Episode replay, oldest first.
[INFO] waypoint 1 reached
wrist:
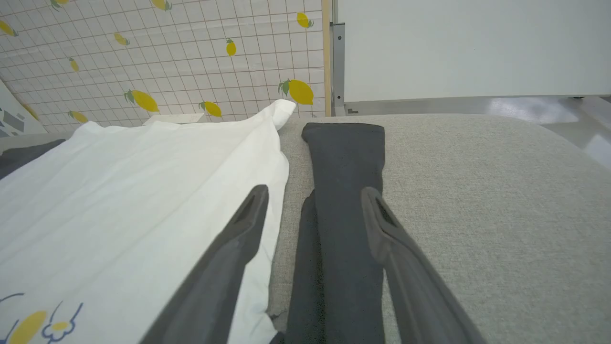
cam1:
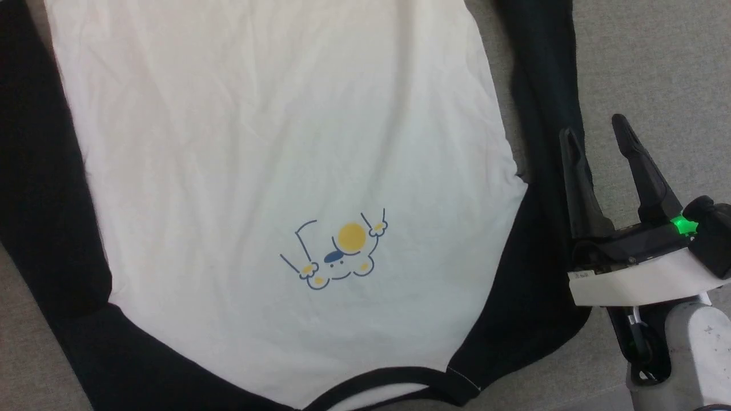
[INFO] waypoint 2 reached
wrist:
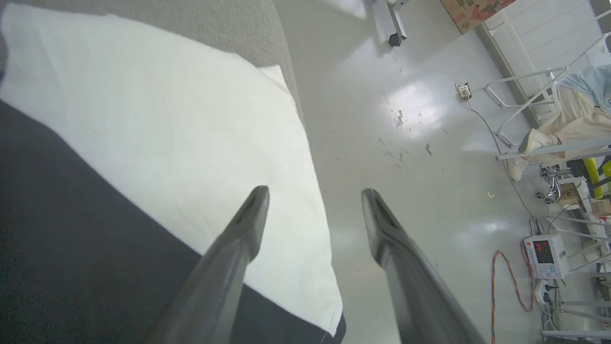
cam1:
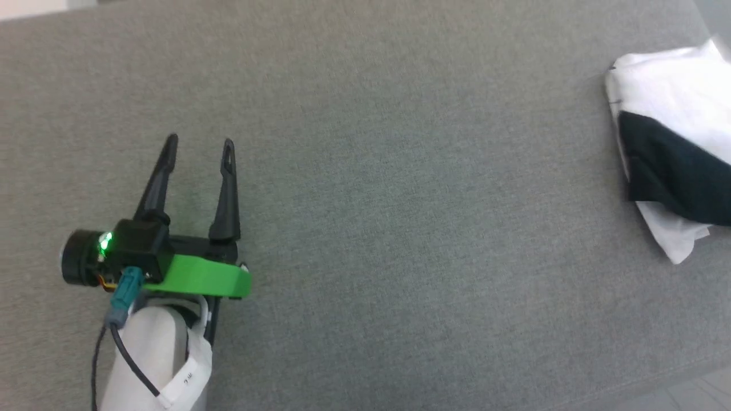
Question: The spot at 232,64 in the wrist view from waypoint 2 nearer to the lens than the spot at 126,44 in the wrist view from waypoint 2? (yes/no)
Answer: No

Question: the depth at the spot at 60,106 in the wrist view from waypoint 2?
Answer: 0.123 m

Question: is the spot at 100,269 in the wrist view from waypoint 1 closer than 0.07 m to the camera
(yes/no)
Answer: No

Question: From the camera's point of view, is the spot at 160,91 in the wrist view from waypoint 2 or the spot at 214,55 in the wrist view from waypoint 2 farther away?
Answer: The spot at 214,55 in the wrist view from waypoint 2

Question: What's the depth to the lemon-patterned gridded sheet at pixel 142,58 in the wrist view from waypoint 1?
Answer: 0.771 m

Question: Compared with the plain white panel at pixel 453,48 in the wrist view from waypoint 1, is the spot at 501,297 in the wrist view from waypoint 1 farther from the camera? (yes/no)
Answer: No

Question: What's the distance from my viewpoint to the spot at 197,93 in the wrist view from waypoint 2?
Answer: 0.179 m

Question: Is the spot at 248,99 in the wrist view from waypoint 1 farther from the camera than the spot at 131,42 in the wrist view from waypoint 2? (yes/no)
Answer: Yes

